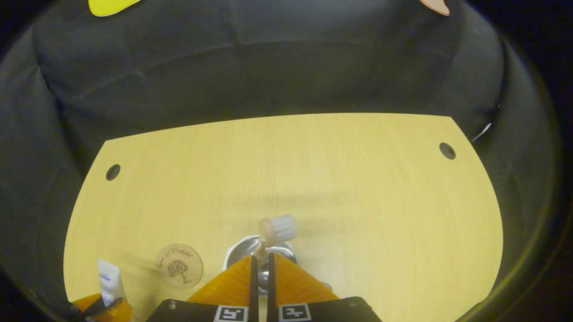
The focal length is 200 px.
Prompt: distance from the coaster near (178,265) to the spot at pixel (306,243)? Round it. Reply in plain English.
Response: They're about 19 centimeters apart.

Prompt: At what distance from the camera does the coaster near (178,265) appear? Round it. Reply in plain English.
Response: It's roughly 22 centimeters from the lens.

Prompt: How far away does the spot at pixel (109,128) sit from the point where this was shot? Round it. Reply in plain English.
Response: Roughly 51 centimeters.

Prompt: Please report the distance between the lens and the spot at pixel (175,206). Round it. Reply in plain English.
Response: Estimated at 29 centimeters.

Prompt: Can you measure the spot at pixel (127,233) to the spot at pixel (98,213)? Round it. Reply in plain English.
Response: Somewhere around 12 centimeters.

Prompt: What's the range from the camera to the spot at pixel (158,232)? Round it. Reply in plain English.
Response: About 26 centimeters.

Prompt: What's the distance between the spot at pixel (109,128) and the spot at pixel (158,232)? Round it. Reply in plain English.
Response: Looks like 58 centimeters.

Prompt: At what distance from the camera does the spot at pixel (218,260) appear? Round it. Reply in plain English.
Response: Around 23 centimeters.

